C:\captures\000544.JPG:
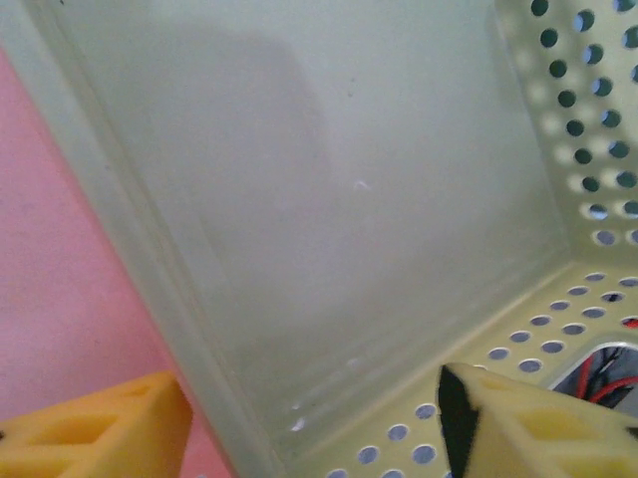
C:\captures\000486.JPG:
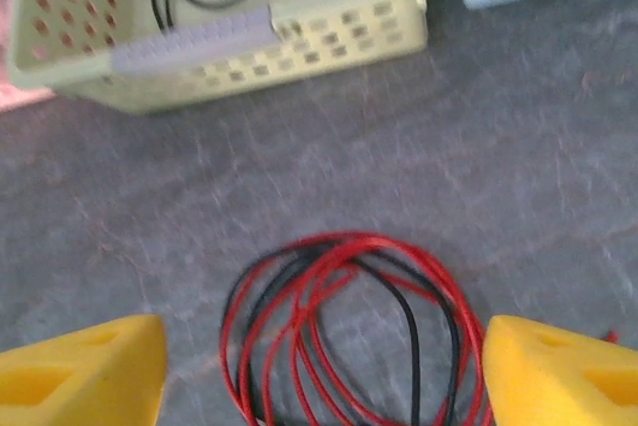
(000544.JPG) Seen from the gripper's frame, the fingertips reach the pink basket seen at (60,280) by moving three inches to the left, zero inches up and two inches forward.
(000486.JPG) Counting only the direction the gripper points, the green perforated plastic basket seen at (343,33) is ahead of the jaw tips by six inches.
